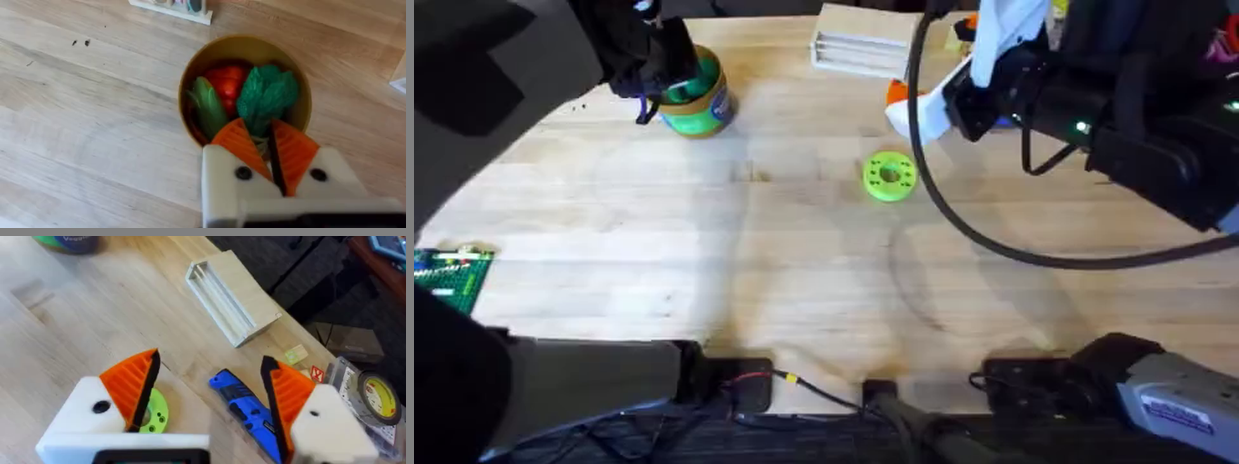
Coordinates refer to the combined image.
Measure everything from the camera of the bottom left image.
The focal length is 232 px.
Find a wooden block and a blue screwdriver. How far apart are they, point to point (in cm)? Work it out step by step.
Wooden block: pixel (231, 294), depth ≈ 45.6 cm
Blue screwdriver: pixel (249, 412), depth ≈ 38.0 cm
Gap in the image plane ≈ 21.1 cm
Depth gap = 45.6 - 38.0 = 7.6 cm
Straight-line distance = √(gap in the image plane² + depth gap²) = √(21.1² + 7.6²) = 22.4 cm
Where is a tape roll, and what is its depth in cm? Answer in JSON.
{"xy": [375, 394], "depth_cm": 49.7}
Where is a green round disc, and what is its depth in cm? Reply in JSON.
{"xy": [154, 417], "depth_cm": 34.6}
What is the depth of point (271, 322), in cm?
46.0
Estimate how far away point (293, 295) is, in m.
2.009
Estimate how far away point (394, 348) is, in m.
2.153
